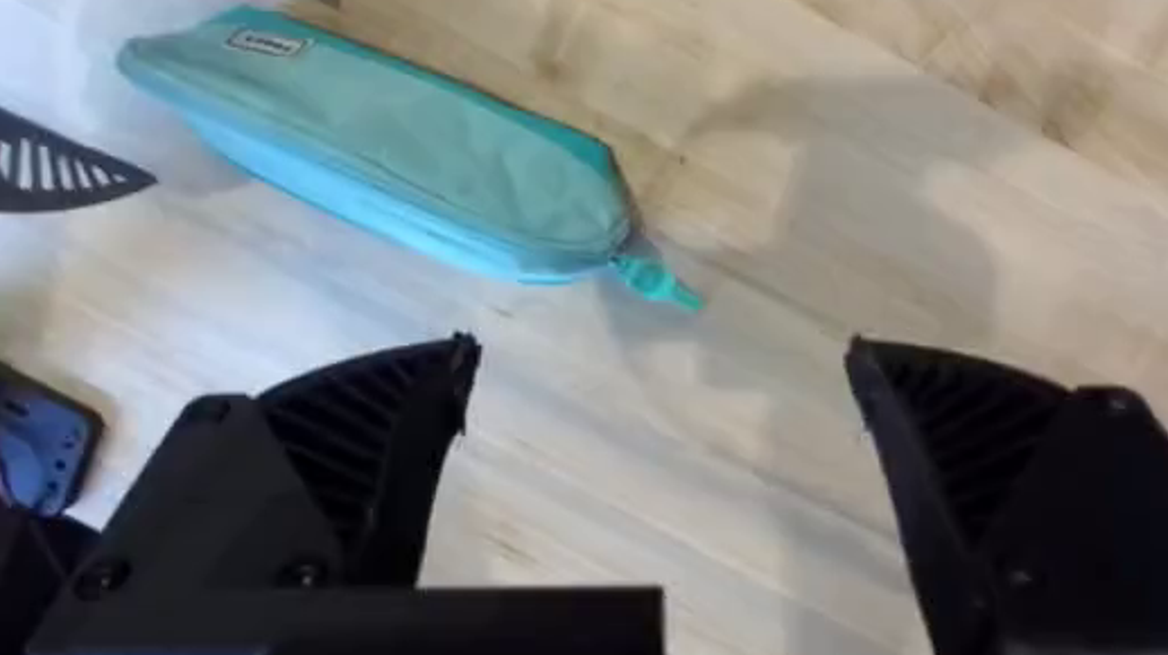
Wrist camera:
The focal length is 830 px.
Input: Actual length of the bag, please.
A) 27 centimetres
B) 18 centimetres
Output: A
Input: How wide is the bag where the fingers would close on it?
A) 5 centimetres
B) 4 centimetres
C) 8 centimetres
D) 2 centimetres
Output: C
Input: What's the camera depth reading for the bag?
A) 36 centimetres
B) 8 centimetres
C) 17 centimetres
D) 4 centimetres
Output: A
